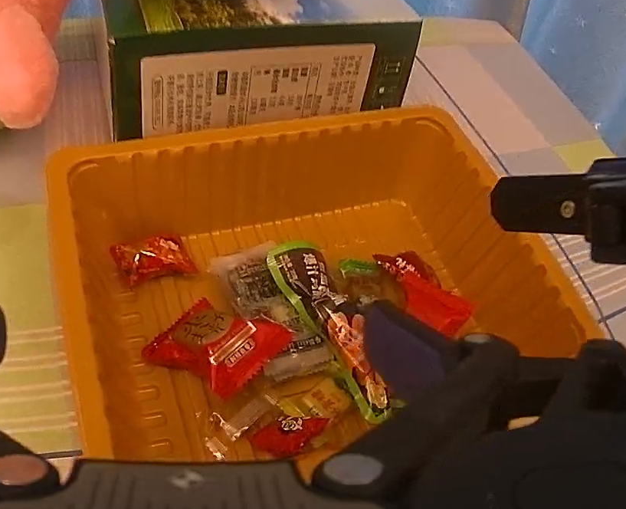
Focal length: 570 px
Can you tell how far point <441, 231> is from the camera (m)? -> 0.398 m
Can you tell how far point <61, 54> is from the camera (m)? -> 0.464 m
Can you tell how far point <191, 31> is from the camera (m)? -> 0.300 m
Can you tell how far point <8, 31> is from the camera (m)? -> 0.314 m
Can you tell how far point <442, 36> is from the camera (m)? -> 0.609 m
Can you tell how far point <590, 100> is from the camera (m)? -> 0.807 m
